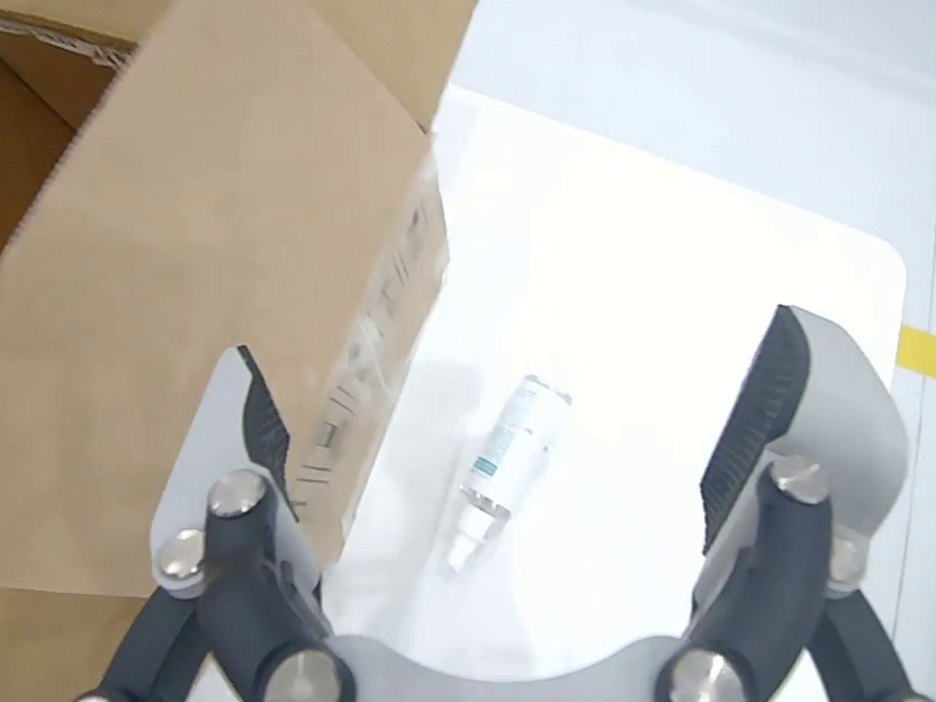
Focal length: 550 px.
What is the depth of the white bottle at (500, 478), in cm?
35.0
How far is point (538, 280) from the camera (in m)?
0.436
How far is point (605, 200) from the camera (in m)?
0.461
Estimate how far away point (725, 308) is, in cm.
43.9
